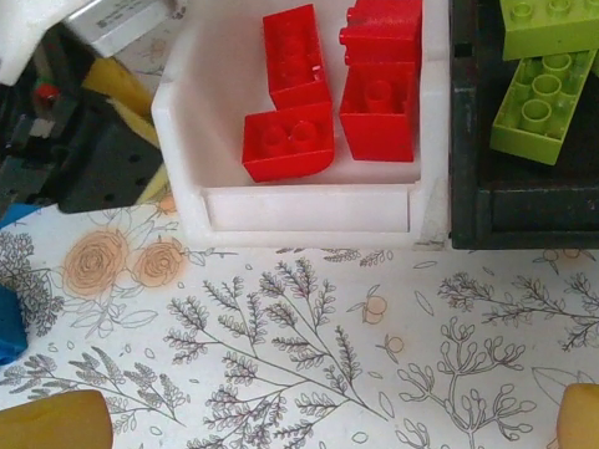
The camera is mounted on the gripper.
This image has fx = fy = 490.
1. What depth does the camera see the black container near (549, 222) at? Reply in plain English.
Its depth is about 18 centimetres.
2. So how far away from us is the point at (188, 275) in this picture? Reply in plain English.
26 centimetres from the camera.
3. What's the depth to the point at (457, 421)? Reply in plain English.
Somewhere near 19 centimetres.
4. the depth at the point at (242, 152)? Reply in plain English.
It's 26 centimetres away.
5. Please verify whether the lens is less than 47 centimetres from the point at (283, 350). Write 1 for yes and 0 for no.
1
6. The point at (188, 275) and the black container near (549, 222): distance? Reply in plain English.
Approximately 18 centimetres.
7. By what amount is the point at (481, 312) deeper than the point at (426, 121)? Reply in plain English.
Approximately 3 centimetres.
